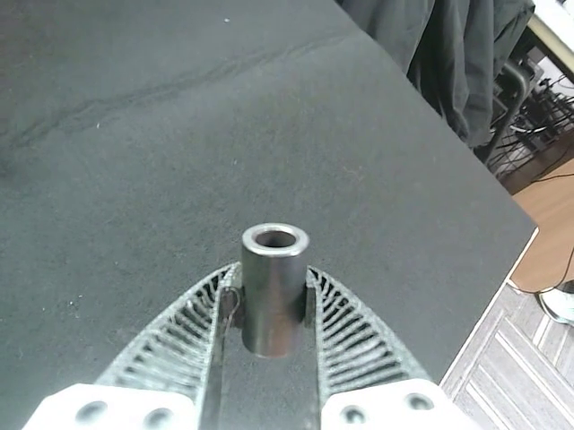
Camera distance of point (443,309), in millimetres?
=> ~334 millimetres
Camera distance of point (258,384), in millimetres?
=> ~250 millimetres
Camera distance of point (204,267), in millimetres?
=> ~268 millimetres
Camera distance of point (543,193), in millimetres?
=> ~1136 millimetres
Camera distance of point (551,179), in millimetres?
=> ~1108 millimetres
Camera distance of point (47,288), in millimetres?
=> ~225 millimetres
